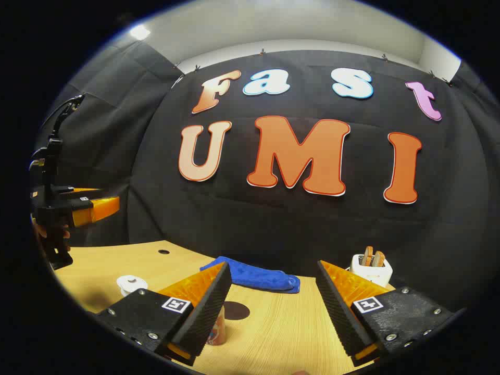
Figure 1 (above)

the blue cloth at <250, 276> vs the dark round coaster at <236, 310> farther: The blue cloth
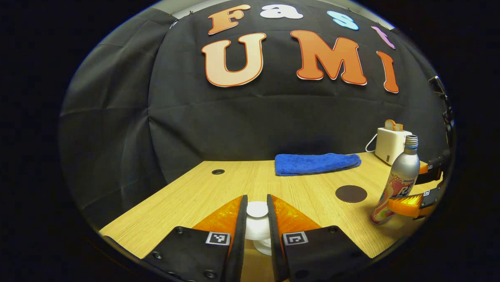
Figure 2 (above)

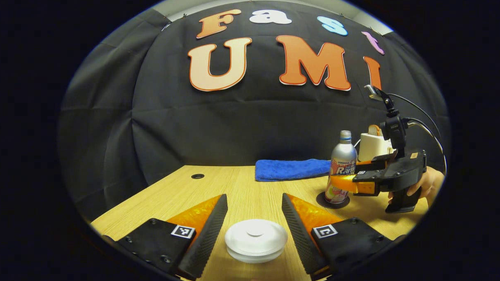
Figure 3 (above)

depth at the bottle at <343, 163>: 0.229 meters
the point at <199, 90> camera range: 0.536 meters
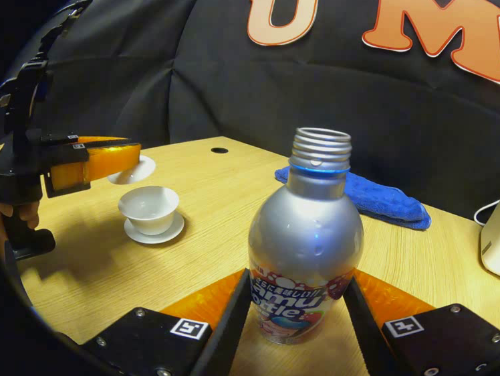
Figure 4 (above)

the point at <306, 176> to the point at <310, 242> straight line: 0.031 meters
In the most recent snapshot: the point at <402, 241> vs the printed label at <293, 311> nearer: The printed label at <293, 311>
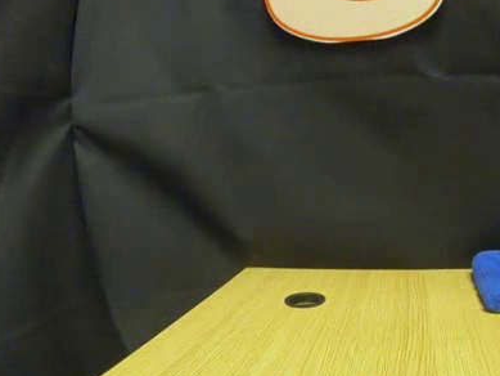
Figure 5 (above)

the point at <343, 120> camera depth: 0.593 meters
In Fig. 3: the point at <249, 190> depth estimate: 0.394 meters
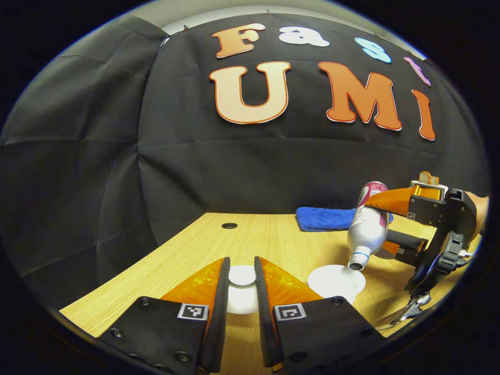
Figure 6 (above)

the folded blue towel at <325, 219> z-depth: 0.529 meters
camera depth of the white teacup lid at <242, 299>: 0.091 meters
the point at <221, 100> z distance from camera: 0.562 meters
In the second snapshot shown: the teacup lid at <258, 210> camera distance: 0.111 meters
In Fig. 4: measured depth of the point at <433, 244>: 0.259 meters
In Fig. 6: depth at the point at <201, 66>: 0.515 meters
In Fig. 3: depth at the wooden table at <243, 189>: 0.403 meters
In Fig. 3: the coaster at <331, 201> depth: 0.249 meters
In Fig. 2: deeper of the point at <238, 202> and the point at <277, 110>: The point at <277, 110>
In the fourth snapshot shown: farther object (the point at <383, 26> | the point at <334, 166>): The point at <383, 26>
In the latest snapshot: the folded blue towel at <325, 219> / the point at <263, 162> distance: 0.325 meters
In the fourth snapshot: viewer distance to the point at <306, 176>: 0.085 meters
